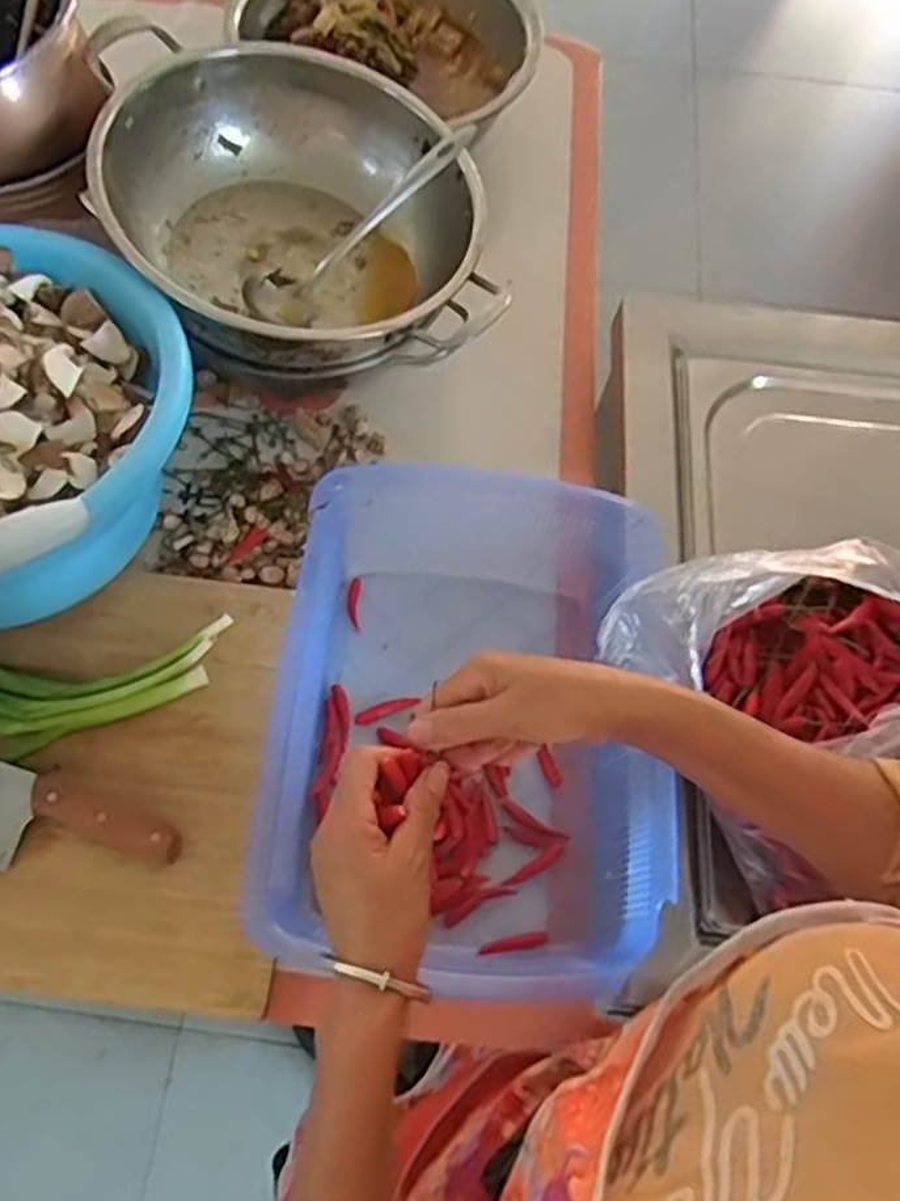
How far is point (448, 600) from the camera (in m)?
0.603
